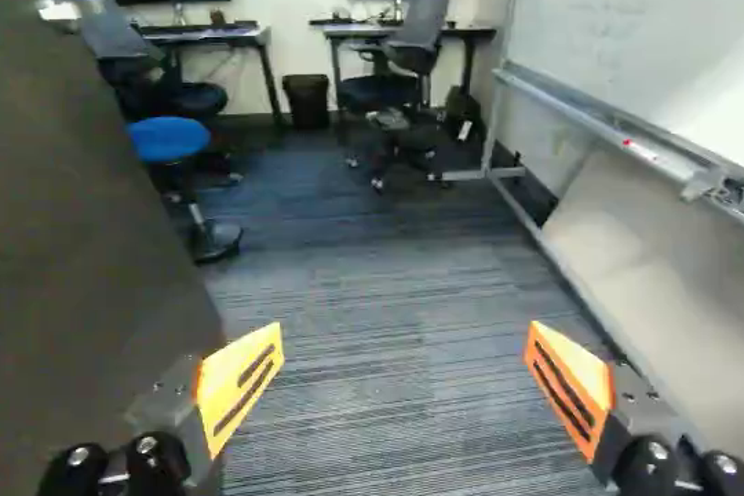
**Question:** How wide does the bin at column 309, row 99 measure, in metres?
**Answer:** 0.314 m

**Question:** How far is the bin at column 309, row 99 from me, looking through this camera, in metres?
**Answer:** 2.713 m

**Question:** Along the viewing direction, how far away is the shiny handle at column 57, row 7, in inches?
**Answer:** 20.8 in

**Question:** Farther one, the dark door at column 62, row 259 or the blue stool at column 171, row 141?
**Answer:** the blue stool

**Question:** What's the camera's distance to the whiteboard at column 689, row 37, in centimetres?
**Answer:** 75.1 cm

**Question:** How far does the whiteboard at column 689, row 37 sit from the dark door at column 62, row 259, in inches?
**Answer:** 51.4 in

